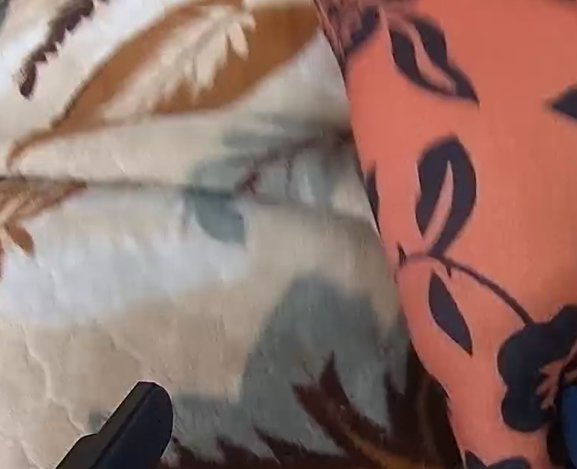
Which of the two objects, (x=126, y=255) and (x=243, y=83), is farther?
(x=243, y=83)

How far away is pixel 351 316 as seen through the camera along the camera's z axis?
5.74 inches

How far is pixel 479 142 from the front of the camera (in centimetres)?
10.3

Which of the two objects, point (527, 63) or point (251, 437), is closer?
point (527, 63)

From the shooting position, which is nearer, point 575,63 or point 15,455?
point 575,63

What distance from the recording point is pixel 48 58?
0.267 meters

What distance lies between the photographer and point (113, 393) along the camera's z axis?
5.80 inches

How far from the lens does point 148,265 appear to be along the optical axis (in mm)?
170

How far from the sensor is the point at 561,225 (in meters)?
0.091

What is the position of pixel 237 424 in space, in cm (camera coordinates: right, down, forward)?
(-1.8, 5.9, 13.5)

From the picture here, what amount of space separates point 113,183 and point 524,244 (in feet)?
0.546

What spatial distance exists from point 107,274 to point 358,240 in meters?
0.099

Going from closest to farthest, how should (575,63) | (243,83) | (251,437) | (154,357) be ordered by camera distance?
(575,63)
(251,437)
(154,357)
(243,83)

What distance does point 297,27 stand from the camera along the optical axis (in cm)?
22.3

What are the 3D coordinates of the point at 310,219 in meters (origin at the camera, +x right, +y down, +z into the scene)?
(0.008, -0.005, 0.165)

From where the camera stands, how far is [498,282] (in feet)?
0.309

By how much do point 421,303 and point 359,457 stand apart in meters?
0.053

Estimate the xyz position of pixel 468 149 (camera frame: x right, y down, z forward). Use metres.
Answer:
(0.043, -0.021, 0.103)

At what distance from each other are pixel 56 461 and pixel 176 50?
8.15 inches

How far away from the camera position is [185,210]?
17.8cm

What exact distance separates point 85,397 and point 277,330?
0.252 ft

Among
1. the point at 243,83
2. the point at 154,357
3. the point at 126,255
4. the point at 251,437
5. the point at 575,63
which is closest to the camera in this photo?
the point at 575,63

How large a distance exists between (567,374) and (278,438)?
0.281 ft
